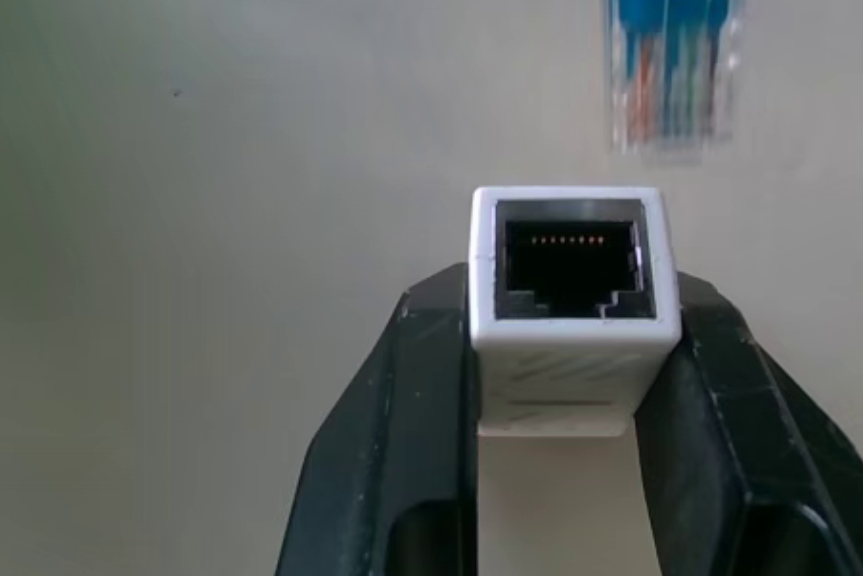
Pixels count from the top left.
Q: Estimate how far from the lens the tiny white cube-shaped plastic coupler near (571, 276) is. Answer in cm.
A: Roughly 8.4cm from the viewpoint.
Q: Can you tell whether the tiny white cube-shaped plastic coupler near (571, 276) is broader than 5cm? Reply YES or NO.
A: NO
